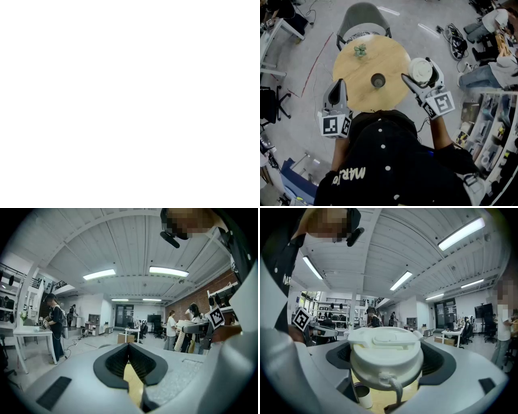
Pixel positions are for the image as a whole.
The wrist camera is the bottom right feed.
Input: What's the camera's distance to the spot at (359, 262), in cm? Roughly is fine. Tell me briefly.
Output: Looking through the camera, the spot at (359, 262) is about 160cm away.
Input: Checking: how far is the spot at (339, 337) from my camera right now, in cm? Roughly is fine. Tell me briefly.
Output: The camera sees the spot at (339, 337) at a depth of 252cm.
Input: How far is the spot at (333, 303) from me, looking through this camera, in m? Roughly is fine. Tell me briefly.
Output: The spot at (333, 303) sits 2.30m from the camera.
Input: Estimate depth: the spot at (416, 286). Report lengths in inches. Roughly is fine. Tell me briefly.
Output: From where the picture was taken, the spot at (416, 286) is about 121in away.
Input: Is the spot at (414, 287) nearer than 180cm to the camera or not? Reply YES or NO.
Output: NO
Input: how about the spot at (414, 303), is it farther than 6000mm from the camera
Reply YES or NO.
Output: NO
